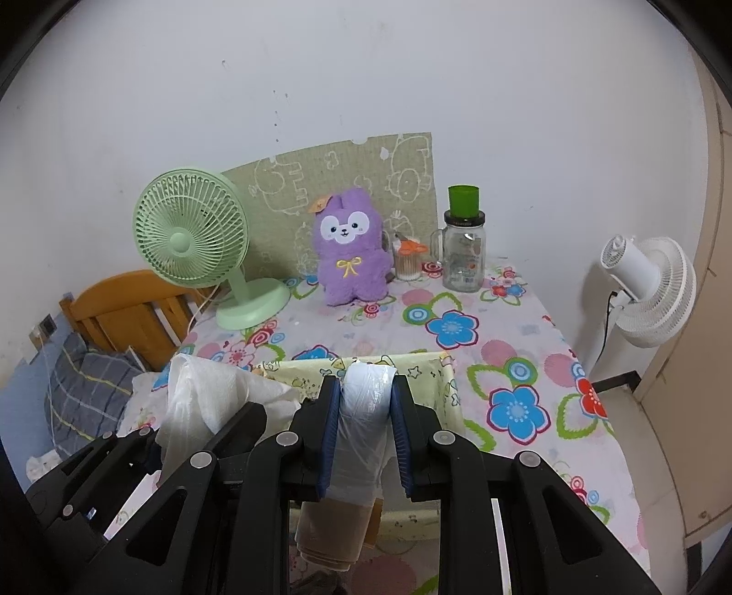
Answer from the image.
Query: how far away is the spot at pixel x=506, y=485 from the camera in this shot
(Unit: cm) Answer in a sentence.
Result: The distance from the camera to the spot at pixel x=506, y=485 is 6.2 cm.
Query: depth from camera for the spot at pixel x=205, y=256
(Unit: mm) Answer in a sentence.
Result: From where the picture was taken, the spot at pixel x=205, y=256 is about 384 mm away.
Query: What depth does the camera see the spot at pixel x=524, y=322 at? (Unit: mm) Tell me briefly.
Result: The depth of the spot at pixel x=524, y=322 is 398 mm.
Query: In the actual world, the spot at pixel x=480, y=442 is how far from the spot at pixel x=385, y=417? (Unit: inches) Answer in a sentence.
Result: The distance separating the spot at pixel x=480, y=442 and the spot at pixel x=385, y=417 is roughly 8.5 in.
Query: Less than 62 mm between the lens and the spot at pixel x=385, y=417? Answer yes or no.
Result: no
